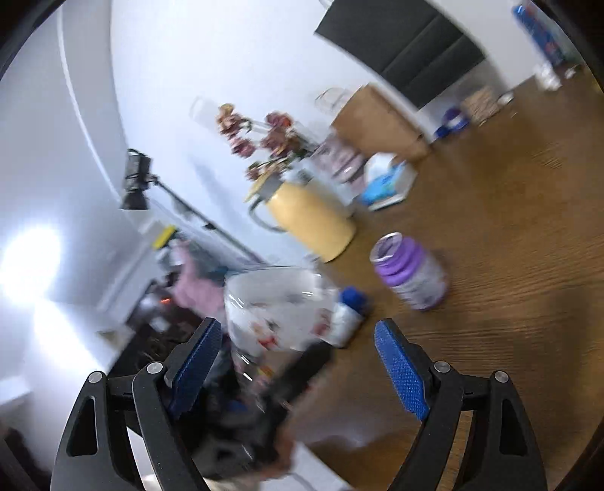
**Question:** teleop here, will the yellow thermos jug fit between the pads at 30 cm open? (Y/N)
**Answer:** Y

**Question:** how long the yellow thermos jug in real life
Measure in centimetres.
**Answer:** 31.3 cm.

**Question:** What's the depth of the purple jar in this frame? Measure in centimetres.
**Answer:** Somewhere near 23.1 cm.

**Question:** I need the actual distance from the yellow thermos jug seen at (x=301, y=213) to the purple jar seen at (x=406, y=266), not the on-screen one. Measure in centimetres.
**Answer:** About 41.7 cm, straight-line.

